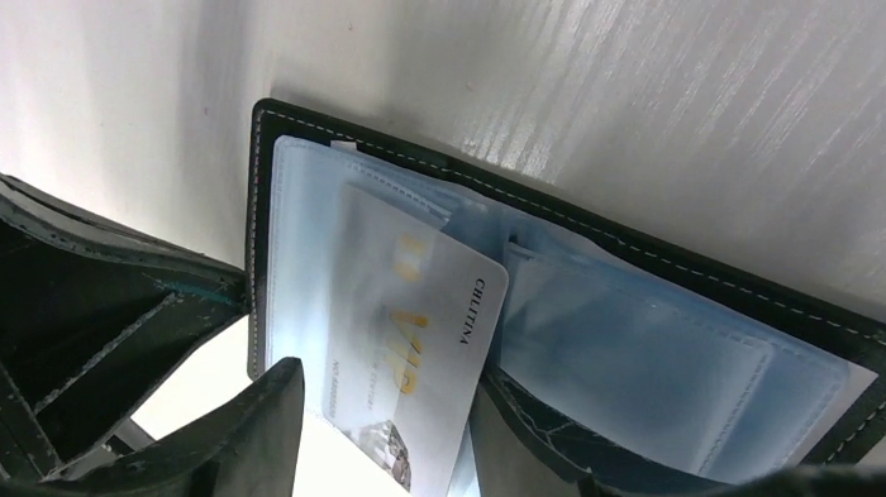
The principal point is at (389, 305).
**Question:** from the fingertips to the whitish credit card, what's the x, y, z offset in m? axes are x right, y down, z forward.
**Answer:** (0.009, -0.021, -0.012)

